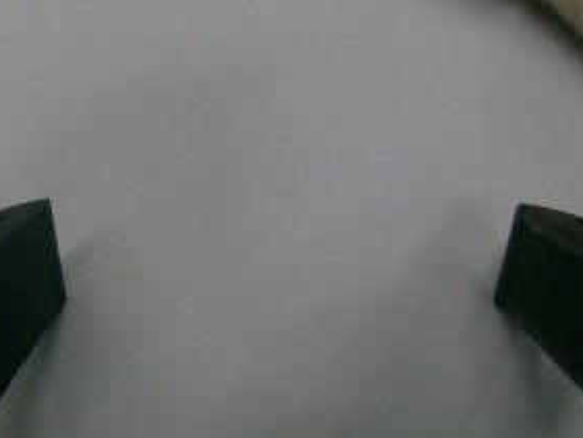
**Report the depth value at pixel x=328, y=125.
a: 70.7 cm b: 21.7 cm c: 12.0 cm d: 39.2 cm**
c

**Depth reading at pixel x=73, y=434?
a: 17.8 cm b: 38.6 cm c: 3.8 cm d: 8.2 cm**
d

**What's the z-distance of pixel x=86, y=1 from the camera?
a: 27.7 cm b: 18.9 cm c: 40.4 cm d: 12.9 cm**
d

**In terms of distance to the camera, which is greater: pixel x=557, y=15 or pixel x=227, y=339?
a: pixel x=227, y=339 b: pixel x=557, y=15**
b

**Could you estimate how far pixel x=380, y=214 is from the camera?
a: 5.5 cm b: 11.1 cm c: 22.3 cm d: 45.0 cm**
b

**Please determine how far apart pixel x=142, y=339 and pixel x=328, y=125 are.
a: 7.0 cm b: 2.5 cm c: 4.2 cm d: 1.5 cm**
a

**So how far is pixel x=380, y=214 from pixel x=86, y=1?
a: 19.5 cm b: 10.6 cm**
b

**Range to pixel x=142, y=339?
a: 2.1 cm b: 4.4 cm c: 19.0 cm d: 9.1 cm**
d

